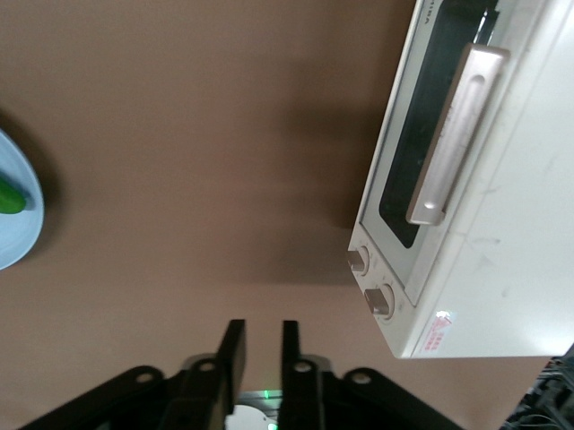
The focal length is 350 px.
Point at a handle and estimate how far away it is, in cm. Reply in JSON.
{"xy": [455, 134], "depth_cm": 24.8}
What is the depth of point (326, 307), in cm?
56.9
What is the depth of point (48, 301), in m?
0.47
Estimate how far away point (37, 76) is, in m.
0.35
